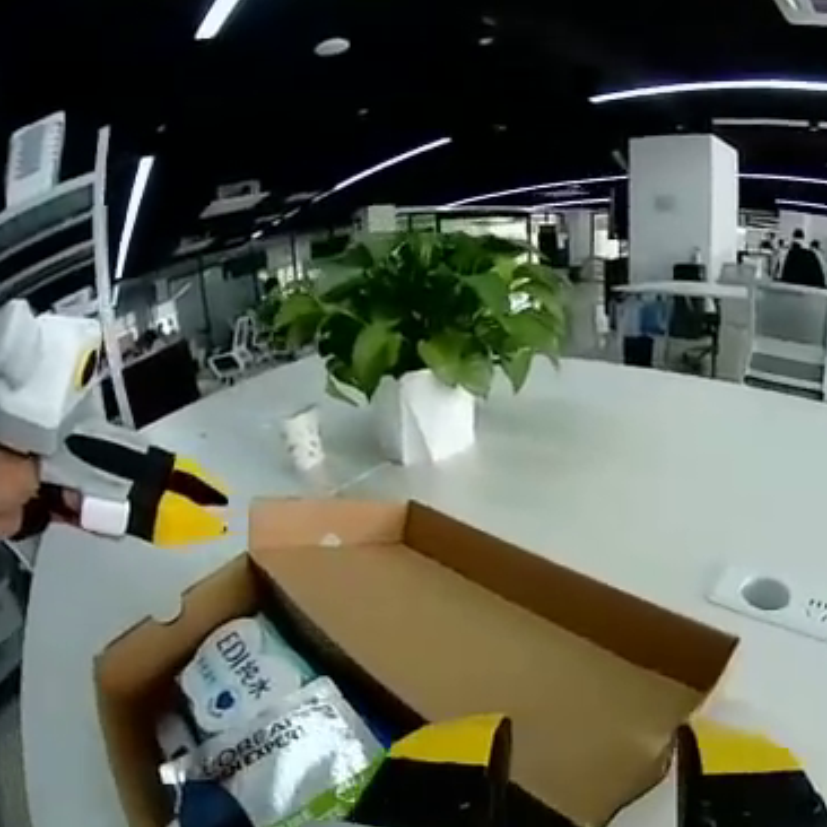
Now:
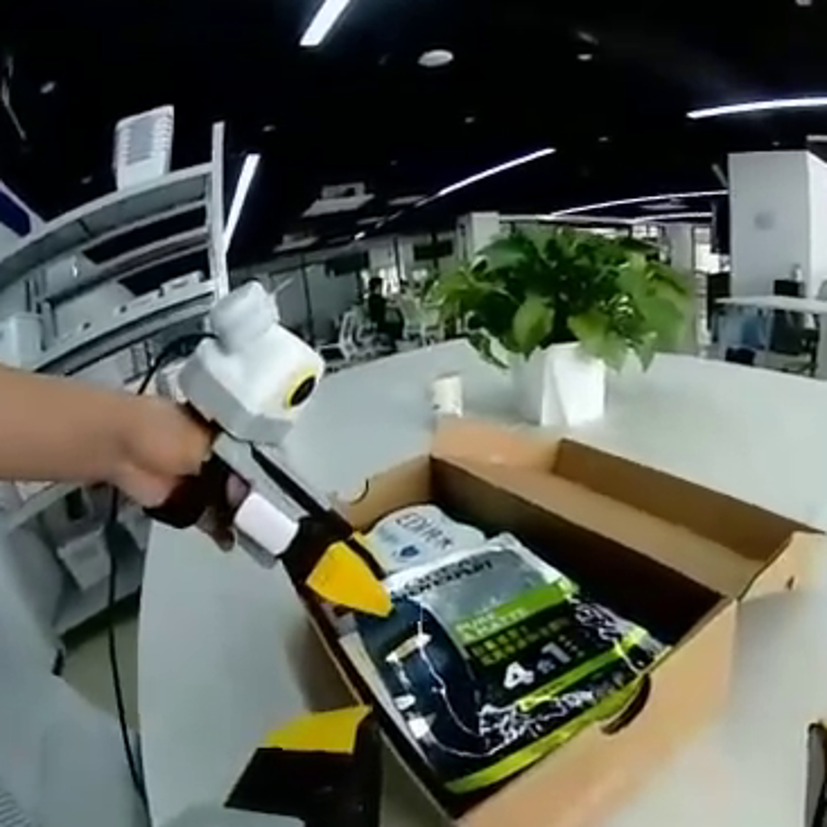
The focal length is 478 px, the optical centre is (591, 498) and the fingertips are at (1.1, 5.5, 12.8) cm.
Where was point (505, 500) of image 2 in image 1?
[315, 628]
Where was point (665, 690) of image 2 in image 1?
out of view
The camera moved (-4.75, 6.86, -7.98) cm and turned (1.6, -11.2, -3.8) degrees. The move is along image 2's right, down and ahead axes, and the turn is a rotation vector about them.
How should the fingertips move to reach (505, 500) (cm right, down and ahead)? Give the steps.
Match in image 1: (315, 628)
Lens distortion: too large to triangulate
Estimated depth ≈ 32.0 cm
Right of the camera = (x - centre x) * depth / focal length = (505 - 591) * 32.0 / 478 = -5.8 cm
Down from the camera = (y - centre y) * depth / focal length = (500 - 498) * 32.0 / 478 = 0.1 cm
From the fingertips = (right, down, depth) - fingertips = (-5.8, 0.1, 32.0) - (1.1, 5.5, 12.8) = (-6.9, -5.4, 19.2) cm
Between the fingers? no
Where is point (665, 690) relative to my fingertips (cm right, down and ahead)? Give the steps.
Match in image 1: out of view, so can't triangulate
Estimated depth ≈ 18.0 cm
Right of the camera ≈ 3.0 cm
Down from the camera ≈ 7.7 cm
From the fingertips = (right, down, depth) - fingertips = (3.0, 7.7, 18.0) - (1.1, 5.5, 12.8) = (1.9, 2.2, 5.2) cm
Between the fingers? no
